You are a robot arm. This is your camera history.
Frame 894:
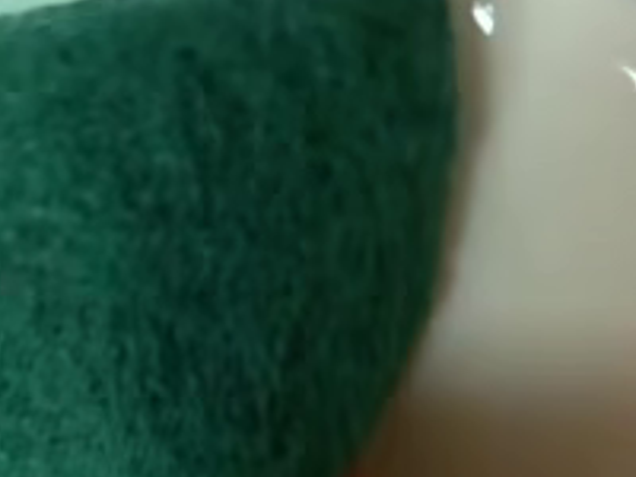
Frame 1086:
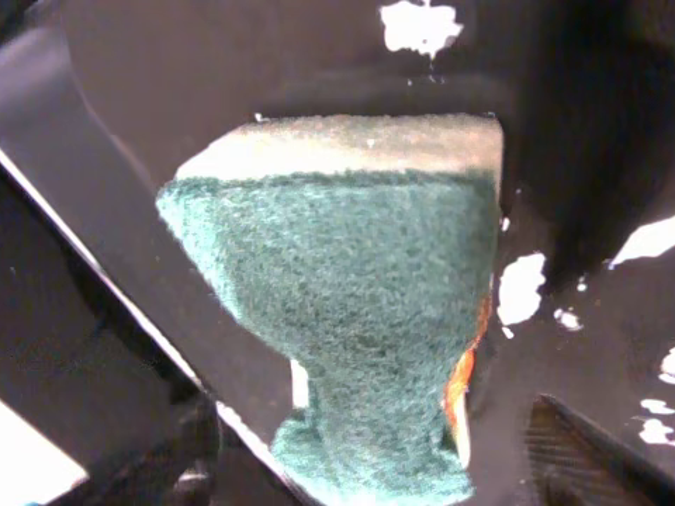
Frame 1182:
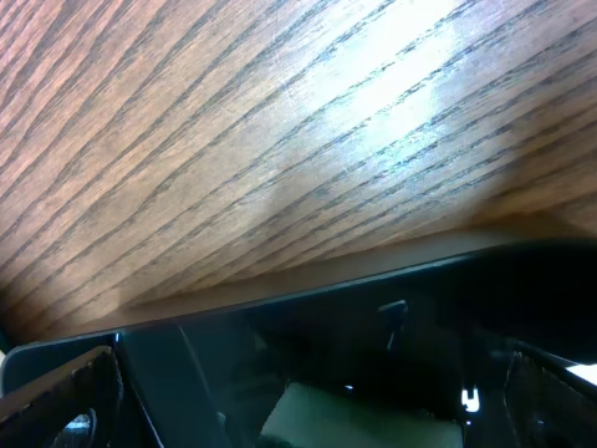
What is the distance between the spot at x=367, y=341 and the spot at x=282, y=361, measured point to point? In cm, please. 3 centimeters
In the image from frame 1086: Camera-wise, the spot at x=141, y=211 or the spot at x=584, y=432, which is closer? the spot at x=584, y=432
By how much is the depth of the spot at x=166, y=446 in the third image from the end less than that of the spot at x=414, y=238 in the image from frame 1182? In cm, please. 4 centimeters
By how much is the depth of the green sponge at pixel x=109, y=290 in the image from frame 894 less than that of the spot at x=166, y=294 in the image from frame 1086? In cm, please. 7 centimeters
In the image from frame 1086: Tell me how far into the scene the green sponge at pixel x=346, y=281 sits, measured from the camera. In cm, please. 7 centimeters
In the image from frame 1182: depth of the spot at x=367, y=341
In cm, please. 13 centimeters
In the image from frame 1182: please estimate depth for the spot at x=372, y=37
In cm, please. 10 centimeters
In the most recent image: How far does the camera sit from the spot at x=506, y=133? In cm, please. 10 centimeters
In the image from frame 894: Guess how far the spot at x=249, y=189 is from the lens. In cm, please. 7 centimeters
